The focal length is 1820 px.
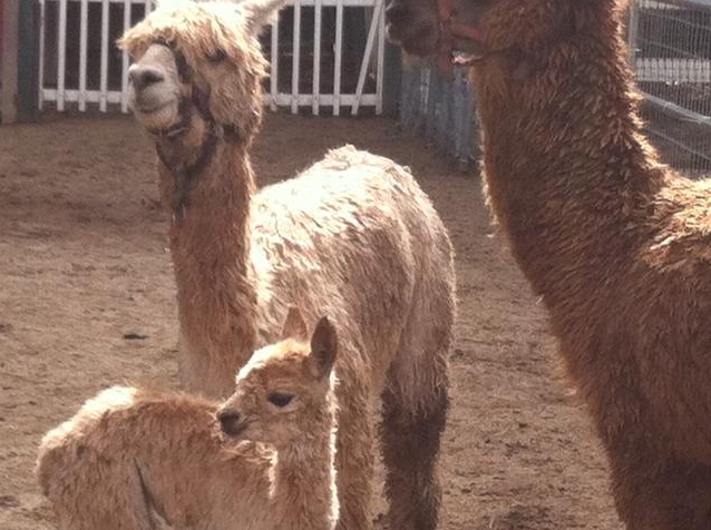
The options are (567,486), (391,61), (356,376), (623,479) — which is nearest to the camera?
(623,479)

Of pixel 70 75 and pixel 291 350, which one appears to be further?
pixel 70 75

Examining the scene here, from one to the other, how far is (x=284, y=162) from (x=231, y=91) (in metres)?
8.63

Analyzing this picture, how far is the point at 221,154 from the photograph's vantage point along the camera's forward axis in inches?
176

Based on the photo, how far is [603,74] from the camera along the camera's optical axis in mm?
4131

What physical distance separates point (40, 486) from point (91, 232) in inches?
260

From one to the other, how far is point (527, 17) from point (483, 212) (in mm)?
7512

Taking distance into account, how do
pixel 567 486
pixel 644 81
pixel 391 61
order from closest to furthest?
pixel 567 486 < pixel 644 81 < pixel 391 61

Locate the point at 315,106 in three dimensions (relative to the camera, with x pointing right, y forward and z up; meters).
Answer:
(-0.34, 15.79, 1.38)

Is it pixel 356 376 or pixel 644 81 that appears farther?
pixel 644 81

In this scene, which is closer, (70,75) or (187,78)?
(187,78)

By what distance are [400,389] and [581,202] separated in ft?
4.96

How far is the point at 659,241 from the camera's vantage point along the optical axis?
392cm

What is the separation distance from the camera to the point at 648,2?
37.4ft

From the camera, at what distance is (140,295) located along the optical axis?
9234mm

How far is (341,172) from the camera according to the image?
5.64 meters

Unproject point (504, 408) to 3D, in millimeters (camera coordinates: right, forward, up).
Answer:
(607, 7454, -584)

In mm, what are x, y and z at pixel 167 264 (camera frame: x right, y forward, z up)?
(-1020, 9925, 3)

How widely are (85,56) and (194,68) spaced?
1117cm

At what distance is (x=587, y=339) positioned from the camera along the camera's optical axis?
3.97 meters

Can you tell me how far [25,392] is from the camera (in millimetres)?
7381

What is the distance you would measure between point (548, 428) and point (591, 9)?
10.9 ft

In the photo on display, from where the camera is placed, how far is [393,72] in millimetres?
15797
